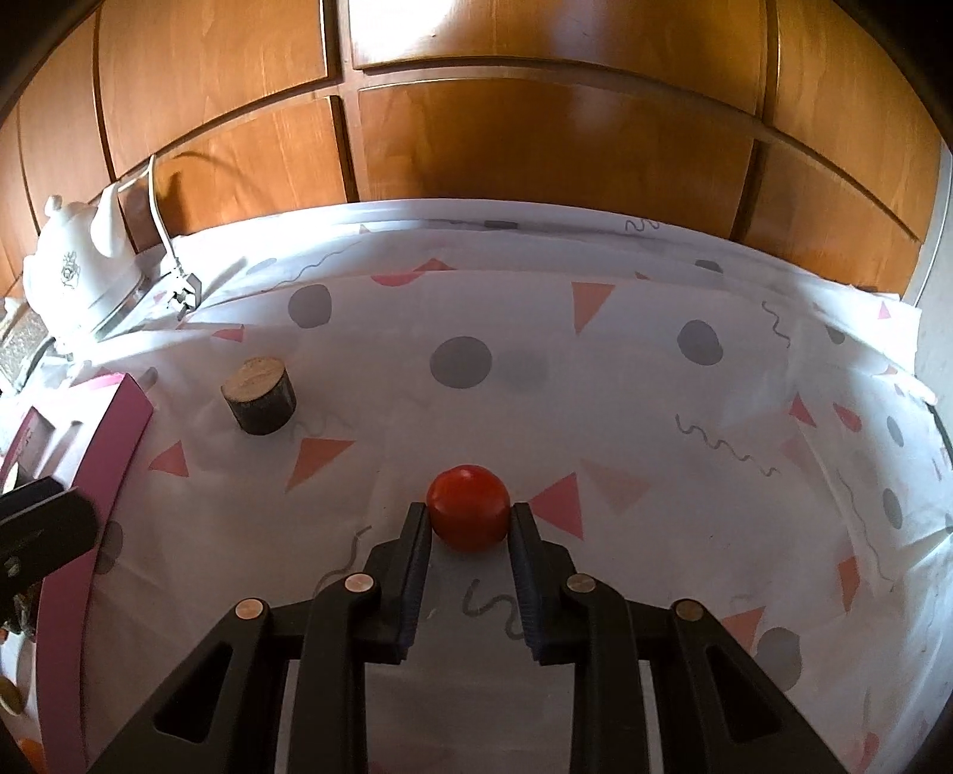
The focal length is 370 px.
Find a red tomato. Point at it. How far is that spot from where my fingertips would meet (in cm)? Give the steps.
Where the fingertips would meet: at (471, 515), depth: about 12.9 cm
Red tomato: at (469, 505), depth: about 10.9 cm
Forward = object depth - fingertip depth = 10.9 - 12.9 = -2.0 cm
Right of the fingertips: about -0.1 cm
Down from the fingertips: about -0.9 cm
Total distance = sqrt(forward^2 + right^2 + down^2) = sqrt((-2.0)^2 + (-0.1)^2 + (-0.9)^2) = 2.2 cm
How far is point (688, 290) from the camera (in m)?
0.185
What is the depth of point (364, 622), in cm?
6.7
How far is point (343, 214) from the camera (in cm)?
28.8
